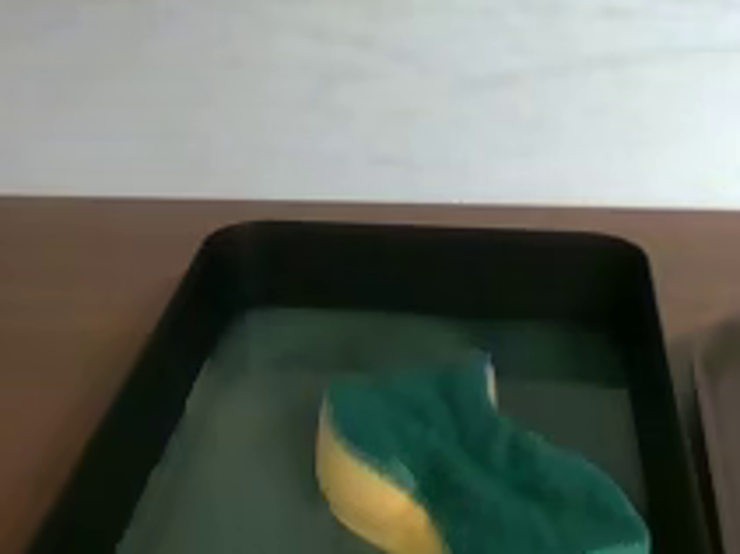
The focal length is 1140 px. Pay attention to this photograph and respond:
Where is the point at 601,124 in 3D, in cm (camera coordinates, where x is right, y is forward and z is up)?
(12.2, 60.1, 8.0)

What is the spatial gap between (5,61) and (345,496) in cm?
35.5

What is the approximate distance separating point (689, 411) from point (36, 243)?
338 millimetres

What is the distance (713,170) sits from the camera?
60.6cm

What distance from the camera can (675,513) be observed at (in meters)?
0.345

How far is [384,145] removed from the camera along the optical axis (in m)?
0.616

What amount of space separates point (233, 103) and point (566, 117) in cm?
17.6

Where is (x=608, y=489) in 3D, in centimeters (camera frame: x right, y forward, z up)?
(7.2, 33.8, -6.4)

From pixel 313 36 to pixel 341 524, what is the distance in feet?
0.982

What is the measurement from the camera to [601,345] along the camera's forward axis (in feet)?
1.579

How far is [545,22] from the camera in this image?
0.581 meters

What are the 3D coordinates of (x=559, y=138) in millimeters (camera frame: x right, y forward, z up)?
(101, 607, 73)

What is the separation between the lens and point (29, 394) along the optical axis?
0.462 metres

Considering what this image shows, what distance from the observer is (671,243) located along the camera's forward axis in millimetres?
576

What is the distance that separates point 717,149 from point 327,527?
336 mm

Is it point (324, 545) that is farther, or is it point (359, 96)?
point (359, 96)

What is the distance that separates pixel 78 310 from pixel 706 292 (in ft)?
0.951

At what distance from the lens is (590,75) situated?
0.590m

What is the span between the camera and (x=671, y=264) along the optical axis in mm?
552
